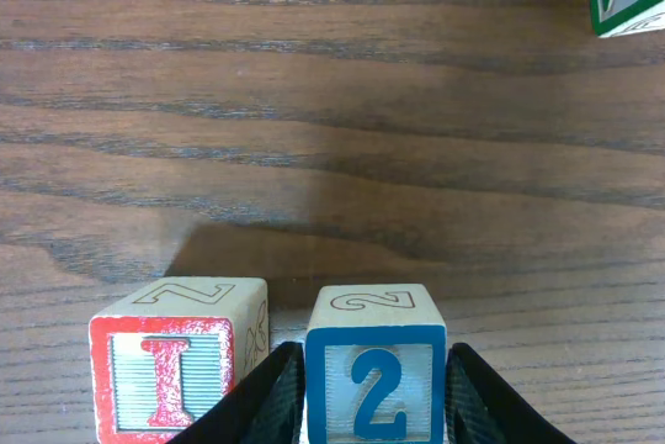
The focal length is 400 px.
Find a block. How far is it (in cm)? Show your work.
Pixel: (374, 339)
Edge pixels: (306, 364), (443, 364)
Size in pixels = 443 − 306 = 137 px
Physical size ≈ 2.9 cm
Depth = focal length × physical size / size in pixels = 400 × 2.9 / 137 = 8.5 cm
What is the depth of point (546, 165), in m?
0.11
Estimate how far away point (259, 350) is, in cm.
10.2
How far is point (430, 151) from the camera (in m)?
0.11
